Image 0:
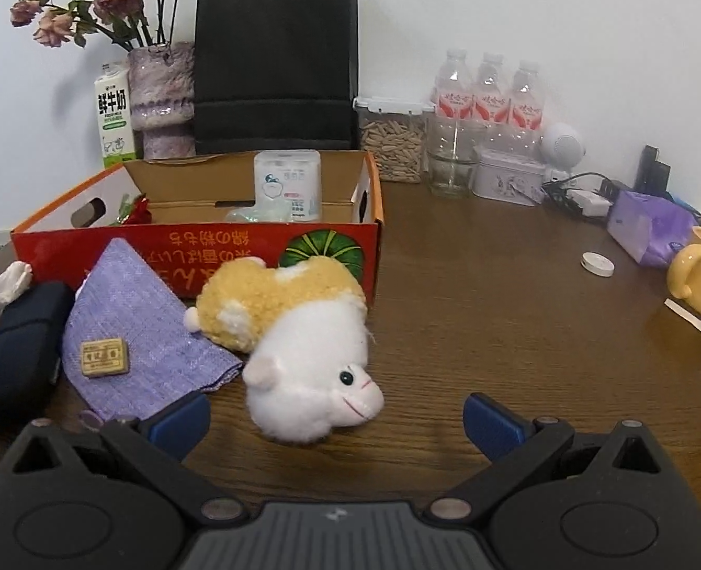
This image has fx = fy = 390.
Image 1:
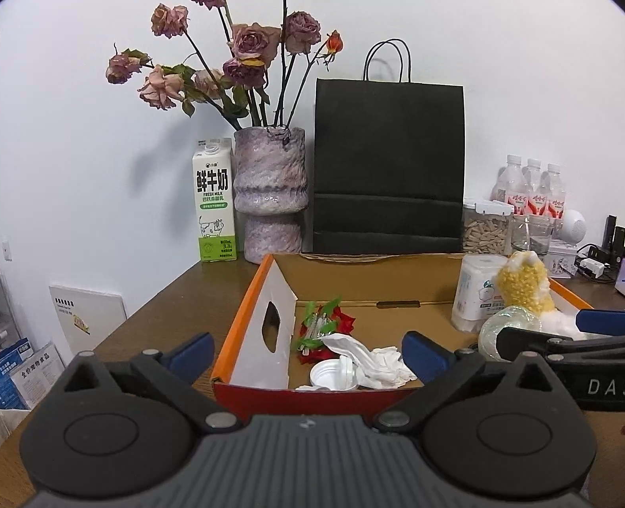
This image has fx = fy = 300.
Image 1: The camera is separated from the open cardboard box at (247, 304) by 23cm.
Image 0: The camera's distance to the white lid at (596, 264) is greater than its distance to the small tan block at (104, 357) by 16cm.
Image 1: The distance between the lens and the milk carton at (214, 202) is 52cm.
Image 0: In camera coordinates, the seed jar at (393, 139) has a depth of 55cm.
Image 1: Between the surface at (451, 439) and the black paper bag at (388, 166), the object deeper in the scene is the black paper bag at (388, 166).
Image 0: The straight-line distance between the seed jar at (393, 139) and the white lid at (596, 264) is 34cm.
